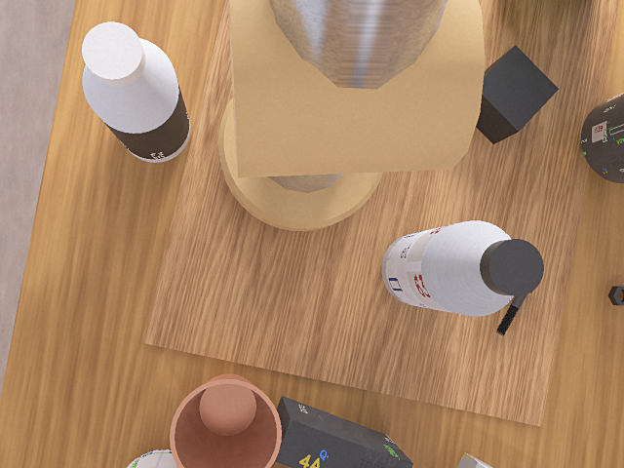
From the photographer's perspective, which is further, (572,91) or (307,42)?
(572,91)

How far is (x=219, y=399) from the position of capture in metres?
0.482

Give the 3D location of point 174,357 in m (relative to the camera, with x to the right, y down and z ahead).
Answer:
(-0.106, 0.095, 0.484)

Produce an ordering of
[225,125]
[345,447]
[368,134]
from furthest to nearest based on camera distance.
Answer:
[225,125] → [345,447] → [368,134]

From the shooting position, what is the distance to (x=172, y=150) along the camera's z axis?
468 mm

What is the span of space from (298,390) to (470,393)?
139 millimetres

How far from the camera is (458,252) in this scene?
36.1 centimetres

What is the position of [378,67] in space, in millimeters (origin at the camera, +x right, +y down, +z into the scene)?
(27, -67, 251)

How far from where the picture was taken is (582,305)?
0.527 meters

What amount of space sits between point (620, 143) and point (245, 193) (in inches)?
11.29

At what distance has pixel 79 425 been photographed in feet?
1.550

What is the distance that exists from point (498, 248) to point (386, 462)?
0.590 ft

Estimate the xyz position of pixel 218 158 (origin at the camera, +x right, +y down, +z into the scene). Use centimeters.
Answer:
(-7.4, -6.0, 49.5)

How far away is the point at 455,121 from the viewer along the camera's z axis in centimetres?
27.4

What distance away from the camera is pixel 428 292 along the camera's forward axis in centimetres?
39.5

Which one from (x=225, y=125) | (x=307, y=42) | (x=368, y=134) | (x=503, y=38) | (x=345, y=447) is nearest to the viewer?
(x=307, y=42)

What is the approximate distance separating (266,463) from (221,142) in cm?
22.6

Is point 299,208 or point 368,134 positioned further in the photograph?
point 299,208

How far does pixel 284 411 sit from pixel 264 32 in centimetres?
28.5

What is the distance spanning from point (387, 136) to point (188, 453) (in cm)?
26.0

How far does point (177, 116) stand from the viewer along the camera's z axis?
41.2 centimetres

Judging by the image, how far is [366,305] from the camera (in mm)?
502
